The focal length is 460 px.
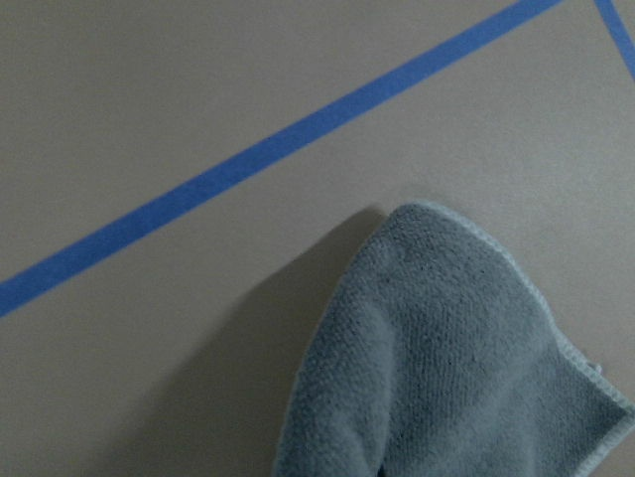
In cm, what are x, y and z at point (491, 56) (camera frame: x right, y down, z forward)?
(7.9, -8.3, 21.0)

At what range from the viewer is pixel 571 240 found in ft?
0.712

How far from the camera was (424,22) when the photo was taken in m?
0.202

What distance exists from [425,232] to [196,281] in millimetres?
91

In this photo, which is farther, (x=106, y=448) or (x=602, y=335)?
(x=602, y=335)

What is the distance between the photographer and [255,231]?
7.04 inches

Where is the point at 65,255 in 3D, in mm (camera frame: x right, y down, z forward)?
(-89, 7, 162)

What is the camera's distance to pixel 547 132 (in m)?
0.216

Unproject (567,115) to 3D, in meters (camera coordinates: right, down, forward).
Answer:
(0.119, -0.058, 0.220)

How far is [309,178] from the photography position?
0.185 metres

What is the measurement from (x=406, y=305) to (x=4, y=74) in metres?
0.167

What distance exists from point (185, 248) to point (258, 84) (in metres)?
0.071

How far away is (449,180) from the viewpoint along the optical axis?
202mm

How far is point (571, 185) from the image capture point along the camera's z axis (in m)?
0.218

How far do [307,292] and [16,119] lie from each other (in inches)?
4.81

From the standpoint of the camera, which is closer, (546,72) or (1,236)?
(1,236)

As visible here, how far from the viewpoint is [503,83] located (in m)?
0.211

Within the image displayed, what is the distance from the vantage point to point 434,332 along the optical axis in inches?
6.83

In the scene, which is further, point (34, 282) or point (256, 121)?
point (256, 121)

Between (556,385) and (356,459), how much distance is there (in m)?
0.113

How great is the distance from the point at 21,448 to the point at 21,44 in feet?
0.465

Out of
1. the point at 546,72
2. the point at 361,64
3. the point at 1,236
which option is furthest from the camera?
the point at 546,72

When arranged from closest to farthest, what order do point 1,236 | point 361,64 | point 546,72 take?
1. point 1,236
2. point 361,64
3. point 546,72
